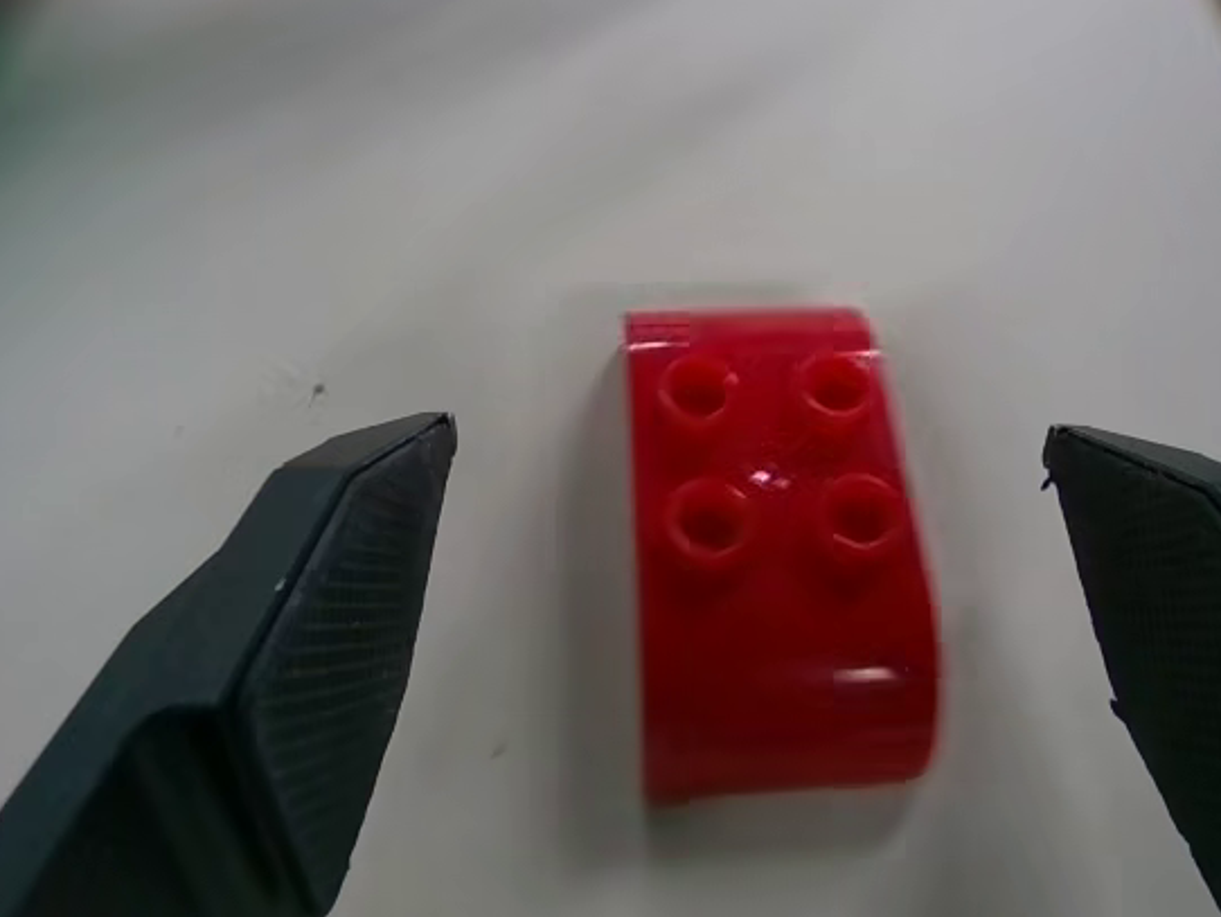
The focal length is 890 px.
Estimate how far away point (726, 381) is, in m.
0.109
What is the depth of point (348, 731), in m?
0.070
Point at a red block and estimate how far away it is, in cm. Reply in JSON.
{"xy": [787, 609], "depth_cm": 9.6}
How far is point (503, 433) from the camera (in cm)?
12.5
